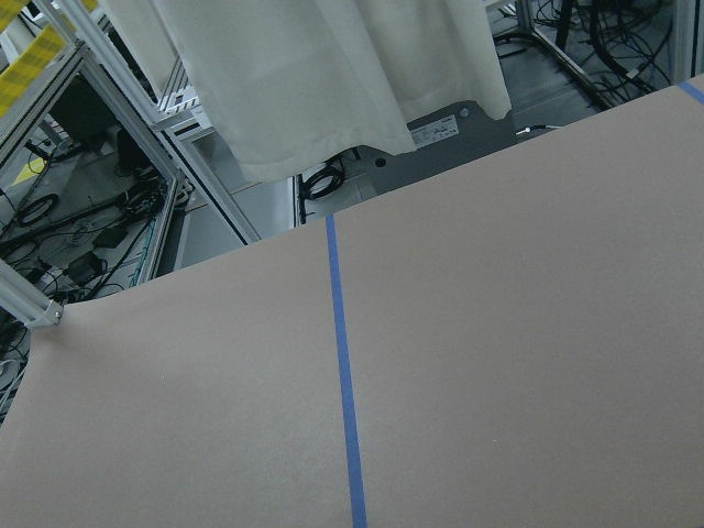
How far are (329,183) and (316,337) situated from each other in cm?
158.5

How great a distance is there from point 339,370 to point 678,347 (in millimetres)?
258

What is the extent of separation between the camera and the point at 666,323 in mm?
365

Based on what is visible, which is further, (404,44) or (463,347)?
(404,44)

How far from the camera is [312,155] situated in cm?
120.8

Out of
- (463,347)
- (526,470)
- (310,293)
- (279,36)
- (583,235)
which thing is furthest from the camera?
(279,36)

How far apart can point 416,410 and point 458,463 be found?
5.3 centimetres

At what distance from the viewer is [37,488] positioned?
486 mm

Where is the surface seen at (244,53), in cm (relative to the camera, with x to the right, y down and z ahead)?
(-21.8, -43.2, 103.7)

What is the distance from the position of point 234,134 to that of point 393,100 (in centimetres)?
35.7

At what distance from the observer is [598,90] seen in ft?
5.720

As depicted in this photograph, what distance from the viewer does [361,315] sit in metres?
0.482

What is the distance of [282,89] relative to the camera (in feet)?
3.583

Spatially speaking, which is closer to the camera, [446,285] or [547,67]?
[446,285]

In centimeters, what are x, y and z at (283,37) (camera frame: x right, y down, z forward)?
(-13.8, -45.9, 102.7)

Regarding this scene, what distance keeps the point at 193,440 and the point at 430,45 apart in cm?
91.8

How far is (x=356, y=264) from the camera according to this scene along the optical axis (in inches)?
20.90

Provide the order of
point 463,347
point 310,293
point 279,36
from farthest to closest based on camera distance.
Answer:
point 279,36
point 310,293
point 463,347

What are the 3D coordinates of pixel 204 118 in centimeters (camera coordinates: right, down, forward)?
(-32.9, -33.0, 113.8)

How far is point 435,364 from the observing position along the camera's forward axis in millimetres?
415

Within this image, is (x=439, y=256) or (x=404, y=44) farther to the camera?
(x=404, y=44)

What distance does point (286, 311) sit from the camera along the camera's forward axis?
1.714 ft

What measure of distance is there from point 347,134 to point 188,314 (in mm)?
727
